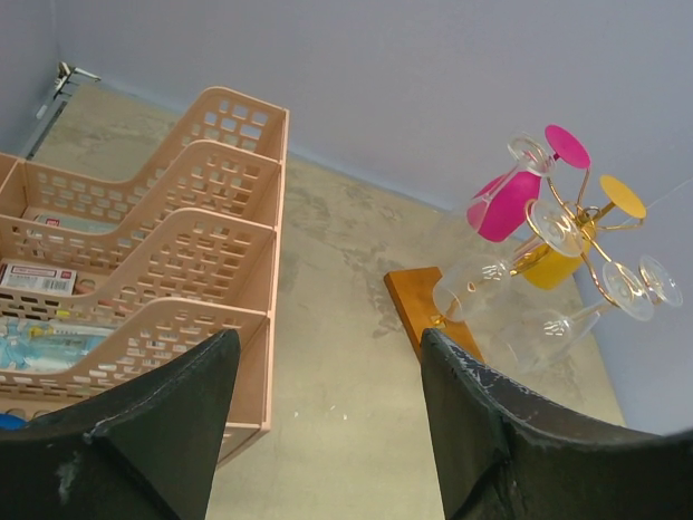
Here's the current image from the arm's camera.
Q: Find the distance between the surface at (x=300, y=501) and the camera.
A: 515 mm.
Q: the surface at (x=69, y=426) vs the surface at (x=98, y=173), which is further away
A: The surface at (x=98, y=173).
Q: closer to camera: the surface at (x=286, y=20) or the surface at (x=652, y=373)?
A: The surface at (x=286, y=20).
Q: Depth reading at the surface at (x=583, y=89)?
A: 752 mm.
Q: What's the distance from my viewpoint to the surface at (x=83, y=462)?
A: 60 mm.
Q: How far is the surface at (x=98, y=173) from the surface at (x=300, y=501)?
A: 530 mm.
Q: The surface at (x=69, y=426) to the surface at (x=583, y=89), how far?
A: 886 mm.
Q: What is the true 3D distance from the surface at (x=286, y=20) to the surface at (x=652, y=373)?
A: 954 mm.
